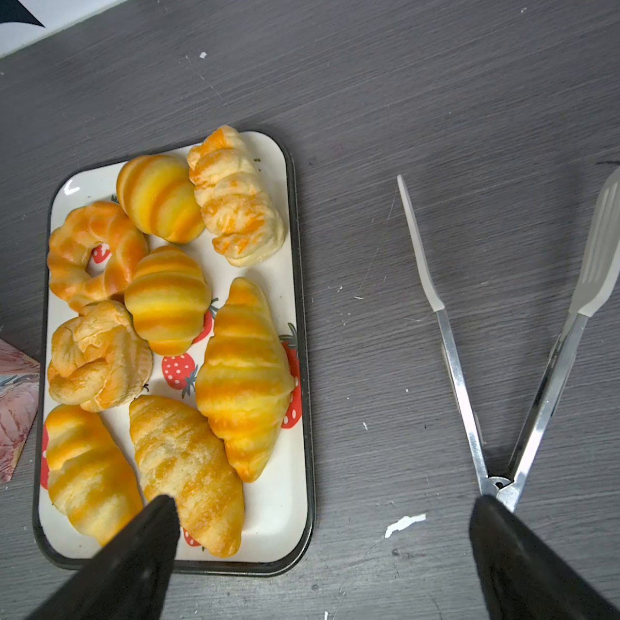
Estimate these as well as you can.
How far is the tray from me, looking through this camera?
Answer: About 28.3 cm from the camera.
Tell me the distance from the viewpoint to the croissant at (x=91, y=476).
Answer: It's roughly 29.2 cm from the lens.
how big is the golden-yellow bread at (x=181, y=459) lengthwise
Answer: Roughly 13.5 cm.
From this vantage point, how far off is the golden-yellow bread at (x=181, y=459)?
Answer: Estimated at 26.3 cm.
